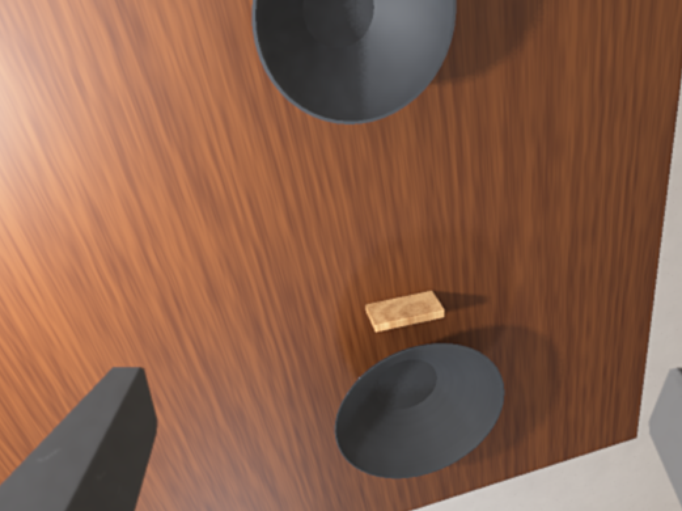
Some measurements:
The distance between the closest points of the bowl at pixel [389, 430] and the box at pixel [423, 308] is 0.7 inches.
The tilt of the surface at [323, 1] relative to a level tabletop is 0 deg.
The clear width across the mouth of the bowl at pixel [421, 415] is 6.2 inches.
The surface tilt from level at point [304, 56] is 42 deg.
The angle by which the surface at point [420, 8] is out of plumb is 38 deg.
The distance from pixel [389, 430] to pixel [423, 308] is 5.8 inches.
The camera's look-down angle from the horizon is 59 deg.
